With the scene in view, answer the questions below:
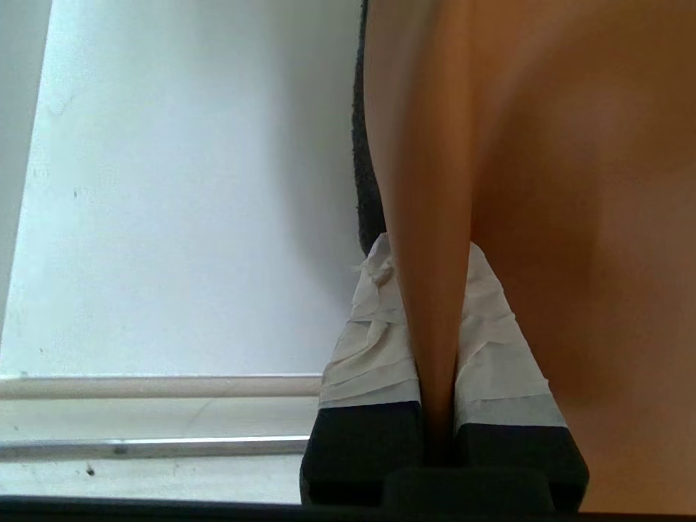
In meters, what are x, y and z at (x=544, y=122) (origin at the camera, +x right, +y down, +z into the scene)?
(0.066, -0.047, 0.158)

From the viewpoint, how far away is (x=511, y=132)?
6.16 inches

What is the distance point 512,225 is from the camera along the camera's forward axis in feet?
0.54

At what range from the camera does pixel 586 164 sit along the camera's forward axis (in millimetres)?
162

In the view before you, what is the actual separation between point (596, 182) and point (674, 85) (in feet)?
0.13

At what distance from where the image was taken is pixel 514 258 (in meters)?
0.17

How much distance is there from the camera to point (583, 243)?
6.51 inches

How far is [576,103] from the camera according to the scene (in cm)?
15.8

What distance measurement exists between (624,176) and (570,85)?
37 mm

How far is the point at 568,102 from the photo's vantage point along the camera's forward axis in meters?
0.16

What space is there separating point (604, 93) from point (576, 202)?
0.04 m

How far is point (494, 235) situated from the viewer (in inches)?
6.44

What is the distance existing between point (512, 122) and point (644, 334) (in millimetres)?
91

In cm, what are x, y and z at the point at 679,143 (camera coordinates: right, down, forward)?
(11.6, -4.1, 15.9)

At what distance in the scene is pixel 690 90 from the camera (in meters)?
0.16

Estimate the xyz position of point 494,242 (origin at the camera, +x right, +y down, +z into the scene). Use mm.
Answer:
(51, -6, 163)
